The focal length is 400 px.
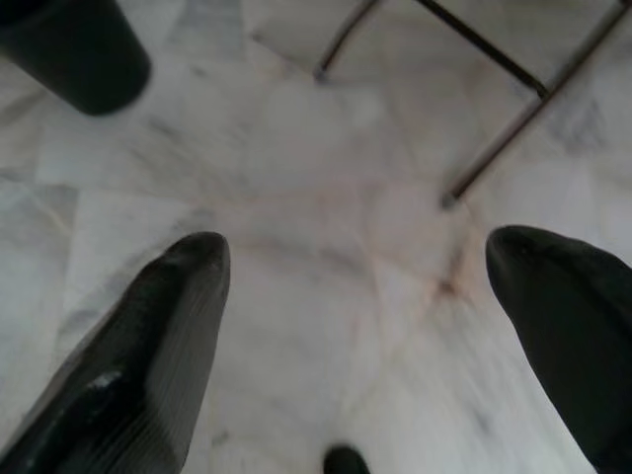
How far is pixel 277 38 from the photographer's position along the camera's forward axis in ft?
3.058

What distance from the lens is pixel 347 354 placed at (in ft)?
2.246

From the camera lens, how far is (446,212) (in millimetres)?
754

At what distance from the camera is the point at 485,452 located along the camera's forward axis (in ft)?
1.991

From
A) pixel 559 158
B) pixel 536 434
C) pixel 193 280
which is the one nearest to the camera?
pixel 193 280

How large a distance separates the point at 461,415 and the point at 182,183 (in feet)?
2.261

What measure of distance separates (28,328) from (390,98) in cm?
89.3

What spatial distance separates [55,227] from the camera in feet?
2.821

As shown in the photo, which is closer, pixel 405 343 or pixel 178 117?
pixel 405 343

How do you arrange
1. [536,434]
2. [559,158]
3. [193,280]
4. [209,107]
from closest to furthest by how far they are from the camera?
[193,280], [536,434], [559,158], [209,107]

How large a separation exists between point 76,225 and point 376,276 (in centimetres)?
64.5

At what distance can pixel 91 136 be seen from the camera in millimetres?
916

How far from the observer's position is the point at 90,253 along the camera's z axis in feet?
2.737

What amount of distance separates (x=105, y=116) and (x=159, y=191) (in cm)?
25.1

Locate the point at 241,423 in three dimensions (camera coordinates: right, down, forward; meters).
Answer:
(-0.123, 0.325, 0.674)

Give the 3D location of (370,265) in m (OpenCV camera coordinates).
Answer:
(0.105, 0.061, 0.735)

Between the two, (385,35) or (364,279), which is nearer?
(364,279)

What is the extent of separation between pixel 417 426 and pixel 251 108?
70.8cm

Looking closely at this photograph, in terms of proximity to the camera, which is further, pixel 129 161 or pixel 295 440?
pixel 129 161

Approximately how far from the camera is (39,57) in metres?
0.787

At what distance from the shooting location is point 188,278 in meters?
0.071

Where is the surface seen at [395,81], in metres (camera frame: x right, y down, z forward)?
(0.178, -0.329, 0.867)

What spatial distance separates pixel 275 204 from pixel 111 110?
45.5 cm
